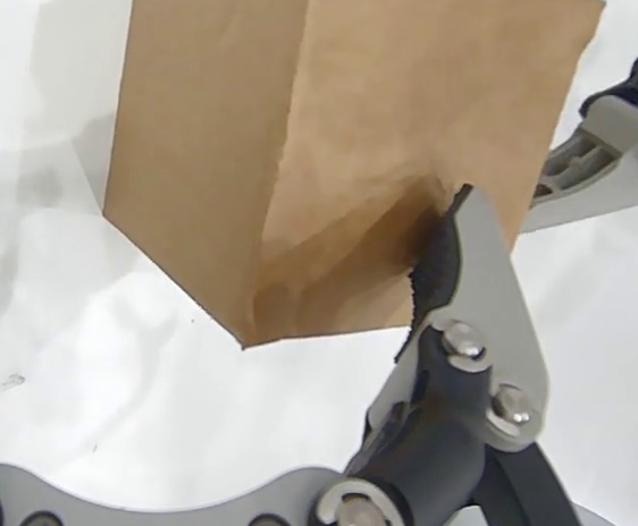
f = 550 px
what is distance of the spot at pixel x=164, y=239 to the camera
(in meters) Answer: about 0.128 m
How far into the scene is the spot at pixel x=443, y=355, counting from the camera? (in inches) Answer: about 3.6 in
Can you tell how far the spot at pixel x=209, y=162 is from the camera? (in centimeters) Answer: about 11.2 cm
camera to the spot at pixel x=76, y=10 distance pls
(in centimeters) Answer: about 13.1 cm
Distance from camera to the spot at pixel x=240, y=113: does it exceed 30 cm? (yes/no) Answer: no
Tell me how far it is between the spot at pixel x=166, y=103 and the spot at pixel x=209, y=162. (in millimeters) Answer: about 26 mm
